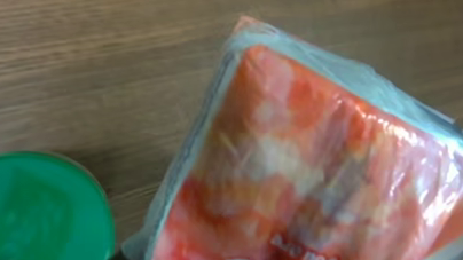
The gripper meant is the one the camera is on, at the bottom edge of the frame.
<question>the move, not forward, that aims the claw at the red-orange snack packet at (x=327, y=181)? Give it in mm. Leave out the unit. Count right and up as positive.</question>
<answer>[14, 36]</answer>
